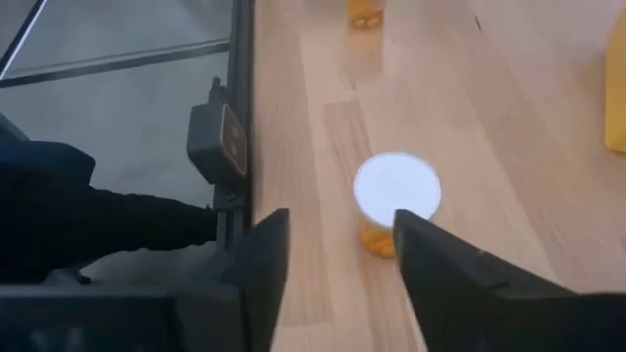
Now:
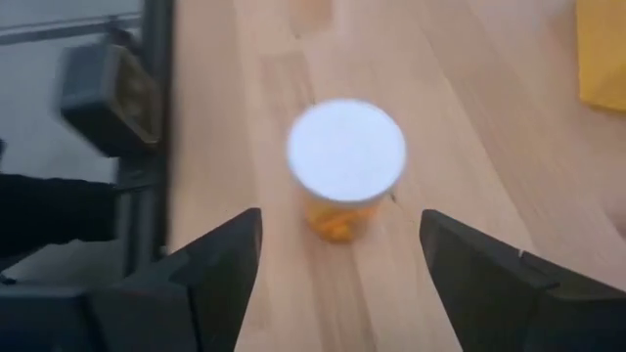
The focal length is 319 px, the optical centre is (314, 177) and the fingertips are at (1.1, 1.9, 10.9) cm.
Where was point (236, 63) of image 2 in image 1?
[303, 109]
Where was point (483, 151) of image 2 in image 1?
[511, 188]
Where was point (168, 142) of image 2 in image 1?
[251, 173]
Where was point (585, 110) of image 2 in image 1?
[609, 156]
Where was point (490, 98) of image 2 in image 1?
[519, 143]
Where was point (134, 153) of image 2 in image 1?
[229, 182]
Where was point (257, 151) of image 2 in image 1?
[322, 183]
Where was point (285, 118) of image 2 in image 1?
[344, 156]
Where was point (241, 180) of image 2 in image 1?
[309, 206]
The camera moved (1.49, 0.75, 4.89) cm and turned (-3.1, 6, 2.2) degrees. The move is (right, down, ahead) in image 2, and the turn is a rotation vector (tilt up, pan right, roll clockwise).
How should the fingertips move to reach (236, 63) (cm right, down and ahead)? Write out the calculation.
In image 1: (303, 109)
Lens distortion: small
Corrected for the turn = (303, 109) rotated by (3.1, -6, -2.2) degrees = (266, 91)
Shift in x = 266 - 236 = 30 px
Pixels from centre = 266 - 314 = -48 px
Depth = (focal length * move right - pixels from centre * move ahead) / shift = (319 * 1.49 - (-48) * 4.89) / 30 = (475.31 - (-234.72)) / 30 = 710.03 / 30 = 23.7 cm
Right of the camera = (x - centre x) * depth / focal length = (236 - 314) * 23.7 / 319 = -5.8 cm
Down from the camera = (y - centre y) * depth / focal length = (63 - 177) * 23.7 / 319 = -8.5 cm
From the fingertips = (right, down, depth) - fingertips = (-5.8, -8.5, 23.7) - (1.1, 1.9, 10.9) = (-6.9, -10.4, 12.8) cm
Would the fingertips close on that exact spot? no
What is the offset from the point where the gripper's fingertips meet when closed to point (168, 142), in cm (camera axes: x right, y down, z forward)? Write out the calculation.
In image 1: (251, 173)
Lens distortion: small
Corrected for the turn = (251, 173) rotated by (3.1, -6, -2.2) degrees = (215, 159)
Shift in x = 215 - 168 = 47 px
Pixels from centre = 215 - 314 = -99 px
Depth = (focal length * move right - pixels from centre * move ahead) / shift = (319 * 1.49 - (-99) * 4.89) / 47 = (475.31 - (-484.11)) / 47 = 959.42 / 47 = 20.4 cm
Right of the camera = (x - centre x) * depth / focal length = (168 - 314) * 20.4 / 319 = -9.3 cm
Down from the camera = (y - centre y) * depth / focal length = (142 - 177) * 20.4 / 319 = -2.2 cm
From the fingertips = (right, down, depth) - fingertips = (-9.3, -2.2, 20.4) - (1.1, 1.9, 10.9) = (-10.4, -4.1, 9.5) cm
Would the fingertips close on that exact spot? no
